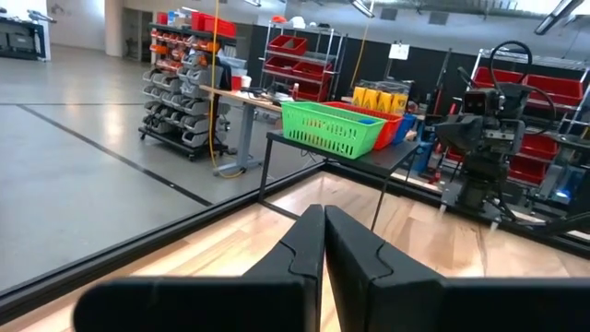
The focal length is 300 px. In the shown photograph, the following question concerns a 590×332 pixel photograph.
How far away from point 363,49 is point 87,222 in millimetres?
4503

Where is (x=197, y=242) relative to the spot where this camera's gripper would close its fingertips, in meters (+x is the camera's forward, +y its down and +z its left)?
(0.301, 0.082, 0.147)

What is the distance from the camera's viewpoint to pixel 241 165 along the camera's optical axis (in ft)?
10.045

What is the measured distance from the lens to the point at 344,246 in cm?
7.5

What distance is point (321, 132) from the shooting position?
45.2 cm

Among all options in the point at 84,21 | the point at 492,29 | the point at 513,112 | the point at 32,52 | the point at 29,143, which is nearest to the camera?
the point at 513,112

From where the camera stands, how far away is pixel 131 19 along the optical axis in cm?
546.5

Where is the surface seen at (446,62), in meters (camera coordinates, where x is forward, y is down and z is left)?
(4.353, -1.563, -2.191)

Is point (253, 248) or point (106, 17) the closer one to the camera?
point (253, 248)

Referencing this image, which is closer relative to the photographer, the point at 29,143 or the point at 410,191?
the point at 410,191

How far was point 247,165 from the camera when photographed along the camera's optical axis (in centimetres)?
312.9

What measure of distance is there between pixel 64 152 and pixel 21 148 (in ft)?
1.030

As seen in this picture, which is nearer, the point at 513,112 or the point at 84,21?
the point at 513,112

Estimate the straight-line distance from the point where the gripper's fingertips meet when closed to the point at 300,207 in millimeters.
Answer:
470

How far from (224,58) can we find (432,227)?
8.008ft

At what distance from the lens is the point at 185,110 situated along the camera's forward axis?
2875 millimetres

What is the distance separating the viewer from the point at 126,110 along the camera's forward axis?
4173 millimetres

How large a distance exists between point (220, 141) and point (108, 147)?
3.576 ft

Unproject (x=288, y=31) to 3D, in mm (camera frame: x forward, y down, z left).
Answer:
(4973, -2287, 156)

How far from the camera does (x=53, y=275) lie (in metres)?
0.292

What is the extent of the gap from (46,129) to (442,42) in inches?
202.91

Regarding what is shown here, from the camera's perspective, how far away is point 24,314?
0.862 ft

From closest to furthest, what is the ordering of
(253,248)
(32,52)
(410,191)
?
(253,248)
(410,191)
(32,52)

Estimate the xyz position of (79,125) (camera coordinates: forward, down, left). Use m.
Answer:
(3.280, -0.475, 2.416)

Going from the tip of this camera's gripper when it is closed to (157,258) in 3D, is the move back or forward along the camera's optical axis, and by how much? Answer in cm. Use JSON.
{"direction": "forward", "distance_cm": 25.3}

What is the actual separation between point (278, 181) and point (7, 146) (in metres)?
3.065

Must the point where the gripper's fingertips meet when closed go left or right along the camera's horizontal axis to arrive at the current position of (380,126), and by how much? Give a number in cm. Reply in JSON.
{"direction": "right", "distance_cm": 12.5}
